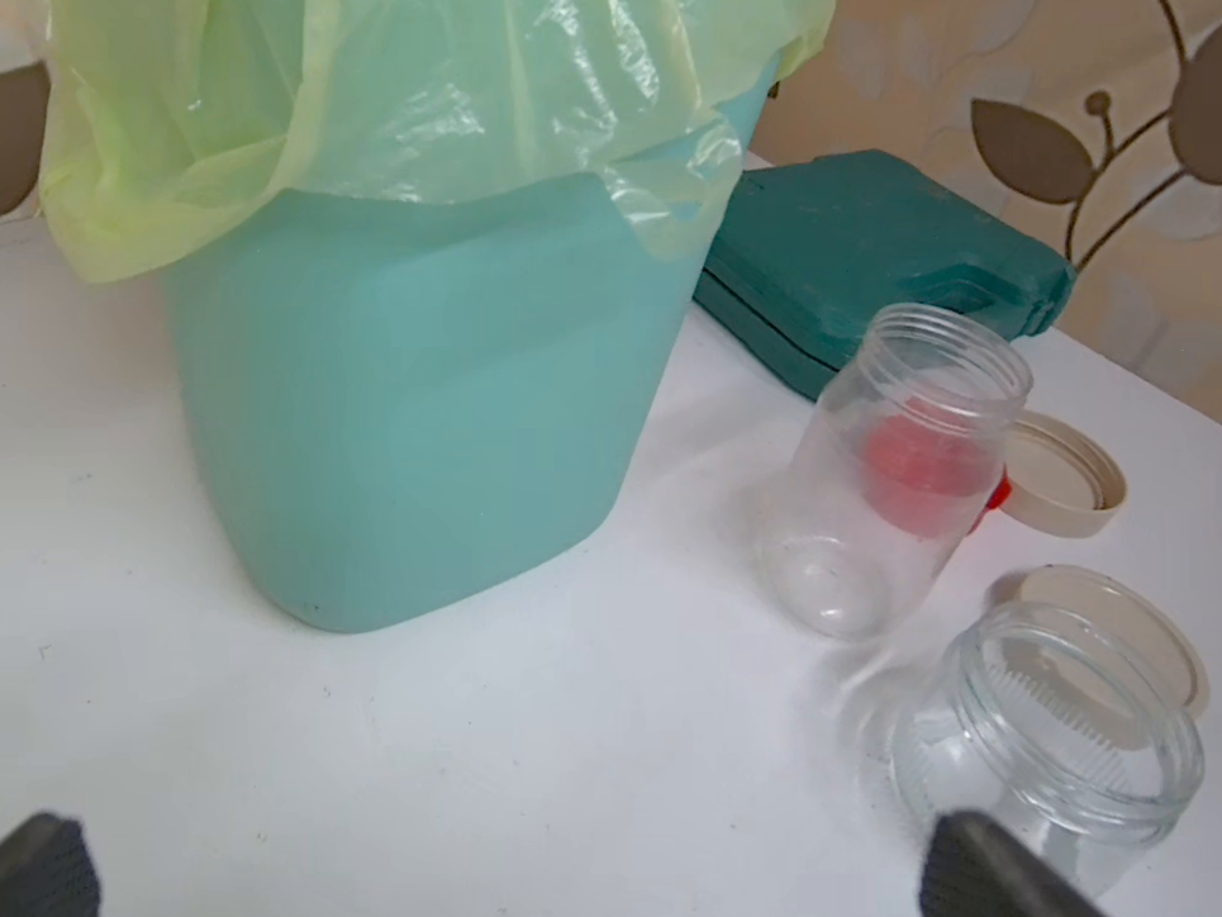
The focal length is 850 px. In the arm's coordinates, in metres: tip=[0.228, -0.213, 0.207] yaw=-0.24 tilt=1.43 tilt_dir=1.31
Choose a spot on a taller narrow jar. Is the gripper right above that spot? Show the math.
Taller narrow jar: at (894, 471)
Where the gripper would land: below the image
Error right in the image ≈ 0.167 m
Error up in the image ≈ 0.201 m
Image right, in the arm's axes = (cos(yaw), sin(yaw)) = (cos(-0.24), sin(-0.24)) = (0.971, -0.238)
Image up, in the arm's axes = (-sin(yaw), cos(yaw)) = (0.238, 0.971)
Move = error right * image right + error up * image up = 0.167 * (0.971, -0.238) + 0.201 * (0.238, 0.971) = (0.210, 0.155) m
Goal = tip + move = (0.228, -0.213) + (0.210, 0.155) = (0.438, -0.058) m
Distance to move = sqrt(0.210^2 + 0.155^2) = 0.261 m
Lined up (within 0.02 m)? 0.261 >= 0.02, so no
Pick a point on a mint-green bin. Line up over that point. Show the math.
Mint-green bin: at (432, 411)
Where the gripper would land: below the image
Error right in the image ≈ -0.013 m
Error up in the image ≈ 0.169 m
Image right, in the arm's axes = (cos(yaw), sin(yaw)) = (cos(-0.24), sin(-0.24)) = (0.971, -0.238)
Image up, in the arm's axes = (-sin(yaw), cos(yaw)) = (0.238, 0.971)
Move = error right * image right + error up * image up = -0.013 * (0.971, -0.238) + 0.169 * (0.238, 0.971) = (0.028, 0.167) m
Goal = tip + move = (0.228, -0.213) + (0.028, 0.167) = (0.256, -0.046) m
Distance to move = sqrt(0.028^2 + 0.167^2) = 0.169 m
Lined up before the move (within 0.02 m)? 0.169 >= 0.02, so no
